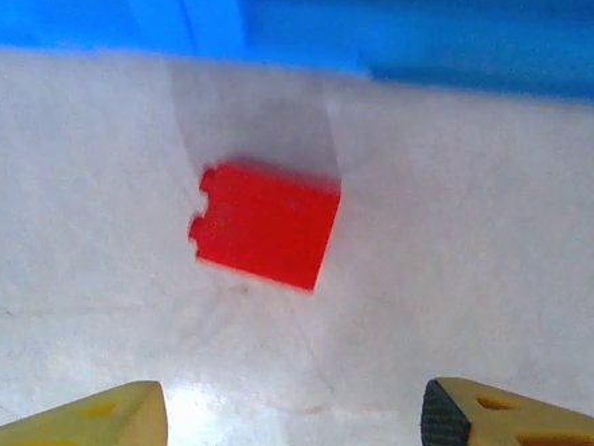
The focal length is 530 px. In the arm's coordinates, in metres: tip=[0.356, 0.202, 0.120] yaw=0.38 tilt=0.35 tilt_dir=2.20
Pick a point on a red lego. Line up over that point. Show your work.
Red lego: at (264, 227)
Spot straight below the gripper: (318, 274)
Error right in the image ≈ -0.015 m
Error up in the image ≈ 0.021 m
Image right, in the arm's axes = (cos(yaw), sin(yaw)) = (cos(0.38), sin(0.38)) = (0.929, 0.371)
Image up, in the arm's axes = (-sin(yaw), cos(yaw)) = (-0.371, 0.929)
Move = error right · image right + error up · image up = -0.015 · (0.929, 0.371) + 0.021 · (-0.371, 0.929) = (-0.022, 0.014) m
New position = tip + move = (0.356, 0.202) + (-0.022, 0.014) = (0.334, 0.216) m
Length of the move = √((-0.022)² + 0.014²) = 0.026 m
Lined up already (within 0.02 m)? 0.026 ≥ 0.02, so no
